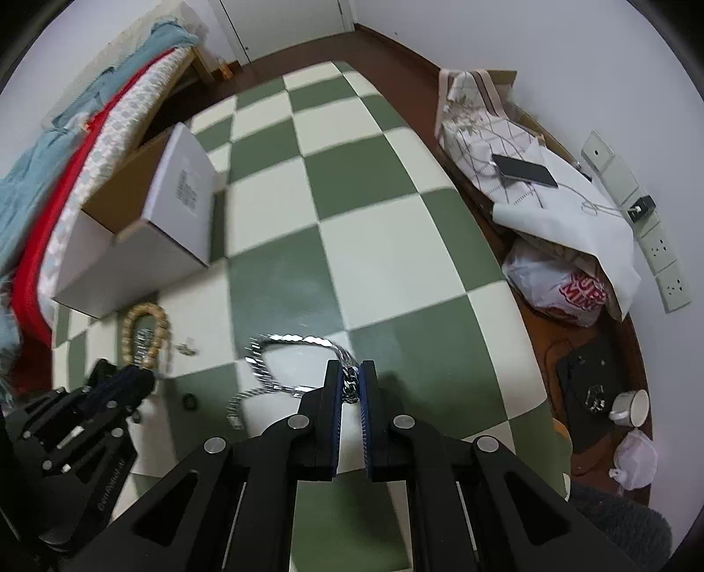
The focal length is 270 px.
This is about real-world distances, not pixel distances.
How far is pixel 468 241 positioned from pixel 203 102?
190.9cm

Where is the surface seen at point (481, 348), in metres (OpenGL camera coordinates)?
(0.073, -0.028, -0.138)

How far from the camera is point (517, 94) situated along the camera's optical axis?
18.92 inches

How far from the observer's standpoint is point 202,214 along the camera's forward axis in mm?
190

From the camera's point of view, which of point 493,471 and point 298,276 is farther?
point 298,276

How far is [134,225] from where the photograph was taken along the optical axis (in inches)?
4.87

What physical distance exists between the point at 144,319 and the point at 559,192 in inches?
27.22

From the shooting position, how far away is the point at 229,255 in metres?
0.187

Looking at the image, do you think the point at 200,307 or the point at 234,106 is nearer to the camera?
the point at 200,307

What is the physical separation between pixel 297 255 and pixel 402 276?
0.069 metres

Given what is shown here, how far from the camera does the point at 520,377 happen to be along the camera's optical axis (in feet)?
0.420

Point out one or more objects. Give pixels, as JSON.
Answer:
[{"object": "link chain", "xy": [258, 363]}]

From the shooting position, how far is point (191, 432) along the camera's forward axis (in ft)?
0.485

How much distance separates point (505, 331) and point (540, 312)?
1.698ft

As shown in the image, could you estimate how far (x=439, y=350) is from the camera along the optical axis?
14.2 cm

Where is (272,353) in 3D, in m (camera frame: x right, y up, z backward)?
(-0.047, -0.033, -0.157)

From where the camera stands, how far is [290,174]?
8.03 inches

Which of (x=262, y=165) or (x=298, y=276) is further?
(x=262, y=165)
